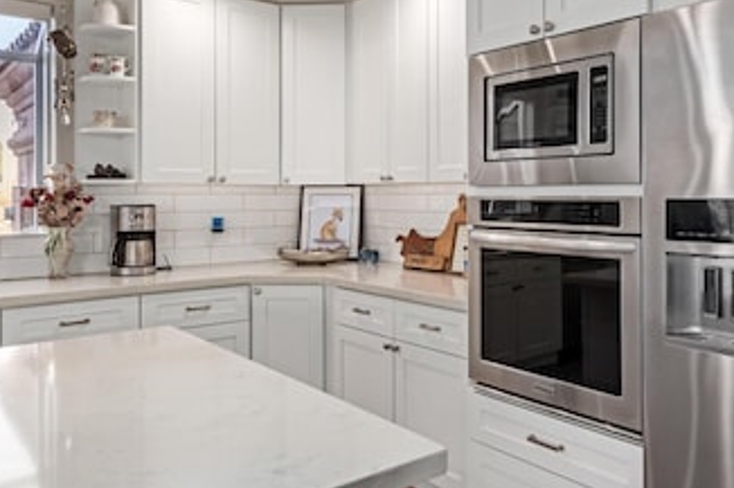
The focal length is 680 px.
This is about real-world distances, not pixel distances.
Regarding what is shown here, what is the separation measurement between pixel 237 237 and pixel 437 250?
1.39 m

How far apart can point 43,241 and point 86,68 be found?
2.99 ft

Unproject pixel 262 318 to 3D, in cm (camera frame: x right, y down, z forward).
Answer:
(-51, 36, 361)

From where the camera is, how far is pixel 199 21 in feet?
12.4

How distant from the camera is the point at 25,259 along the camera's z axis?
146 inches

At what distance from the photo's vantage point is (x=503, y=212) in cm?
235

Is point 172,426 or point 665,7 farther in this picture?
point 665,7

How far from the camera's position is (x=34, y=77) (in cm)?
378

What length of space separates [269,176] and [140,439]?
297cm

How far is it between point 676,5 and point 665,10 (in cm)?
4

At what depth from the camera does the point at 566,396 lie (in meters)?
2.11

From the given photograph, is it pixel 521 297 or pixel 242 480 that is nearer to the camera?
pixel 242 480

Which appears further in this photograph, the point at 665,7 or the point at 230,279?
the point at 230,279

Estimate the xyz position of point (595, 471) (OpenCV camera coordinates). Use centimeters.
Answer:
(69, 68, 202)

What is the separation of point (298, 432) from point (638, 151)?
125 centimetres

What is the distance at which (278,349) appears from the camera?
11.8 ft

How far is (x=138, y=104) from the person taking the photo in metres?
3.65

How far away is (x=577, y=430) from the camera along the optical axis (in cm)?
208

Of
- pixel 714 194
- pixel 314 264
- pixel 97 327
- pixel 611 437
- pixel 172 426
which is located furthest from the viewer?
pixel 314 264

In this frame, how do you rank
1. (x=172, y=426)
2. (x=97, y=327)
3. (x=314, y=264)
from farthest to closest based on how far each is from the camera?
(x=314, y=264) → (x=97, y=327) → (x=172, y=426)

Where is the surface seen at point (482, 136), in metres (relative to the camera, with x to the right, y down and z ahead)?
(0.43, -0.39, 2.41)

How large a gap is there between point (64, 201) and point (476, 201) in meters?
2.15

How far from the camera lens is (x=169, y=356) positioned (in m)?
1.64
